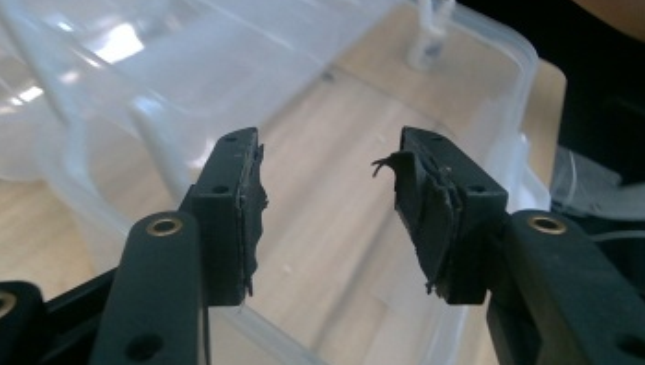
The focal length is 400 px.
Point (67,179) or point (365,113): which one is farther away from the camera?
point (365,113)
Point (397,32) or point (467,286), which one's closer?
point (467,286)
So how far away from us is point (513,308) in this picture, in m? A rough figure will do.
0.08 meters
